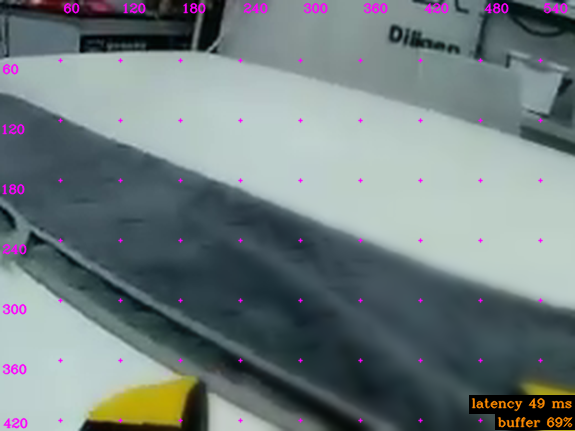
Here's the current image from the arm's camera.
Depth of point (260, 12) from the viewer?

9.6 feet

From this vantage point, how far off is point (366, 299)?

0.9 feet

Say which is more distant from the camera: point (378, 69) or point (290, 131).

point (378, 69)

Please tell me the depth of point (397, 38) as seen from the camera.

8.7 feet

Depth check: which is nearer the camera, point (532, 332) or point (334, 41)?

point (532, 332)

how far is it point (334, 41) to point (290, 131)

7.8 feet

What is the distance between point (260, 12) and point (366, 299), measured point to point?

9.9 feet

